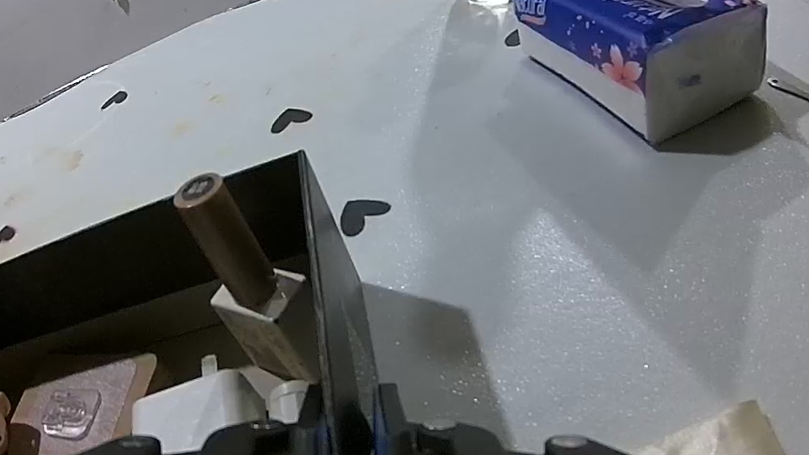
> If the blue tissue pack and the brown cap located at 206,206 were packed into a tray keeping their left-to-right order from the photo, which end would the blue tissue pack go in, left or right?
Right
> If a spotlight sweeping sideways lit the brown cap located at 206,206 first and then the blue tissue pack, which way was it moving, right or left?
Right
> If we cropped this photo down to only its right half, would the white charger block located at 184,414 still be in it?
No
> If the white charger block located at 184,414 were nudged toward the picture's centre line, which way would it travel, right or left?
Right
